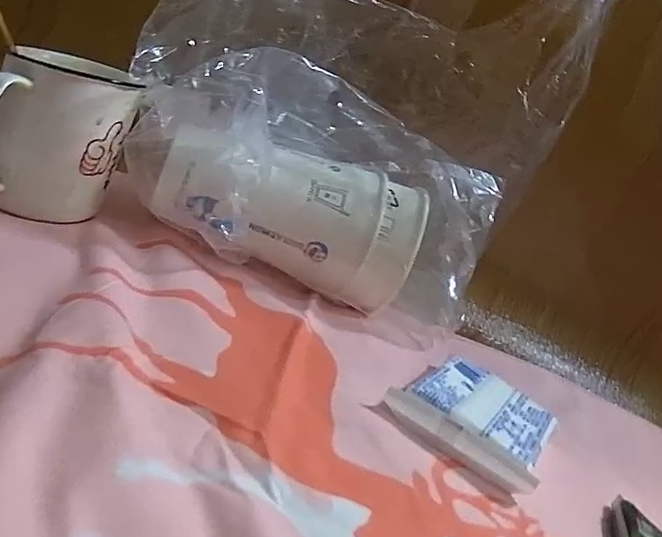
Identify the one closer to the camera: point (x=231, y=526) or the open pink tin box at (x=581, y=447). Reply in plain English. I can't find the open pink tin box in this picture.
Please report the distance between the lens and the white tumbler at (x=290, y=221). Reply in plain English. It's roughly 36.3 cm from the lens.
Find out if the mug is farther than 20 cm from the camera Yes
